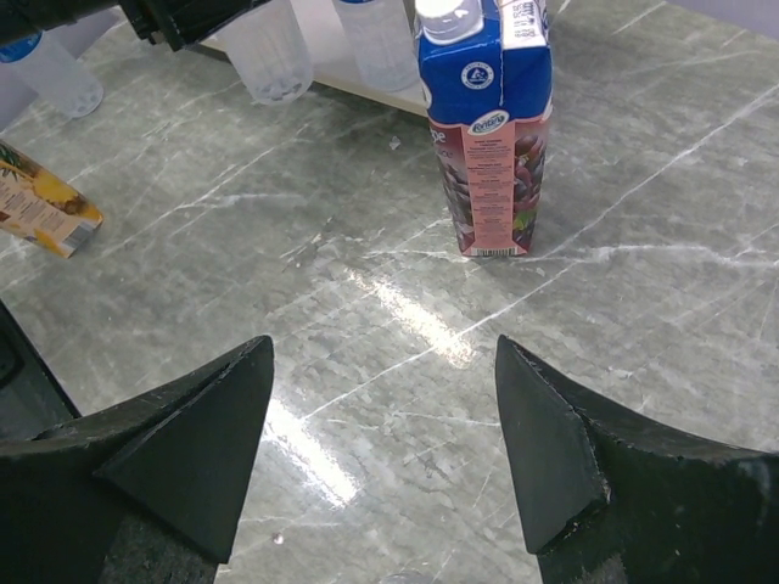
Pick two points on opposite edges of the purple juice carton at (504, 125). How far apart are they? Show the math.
Actual size ~ 6.9 cm
Endpoints: (430, 129), (548, 124)
Size in the image = sqrt((548 - 430)**2 + (129 - 124)**2) = 118 px
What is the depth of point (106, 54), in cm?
66.7
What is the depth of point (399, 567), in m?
0.364
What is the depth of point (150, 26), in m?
0.325
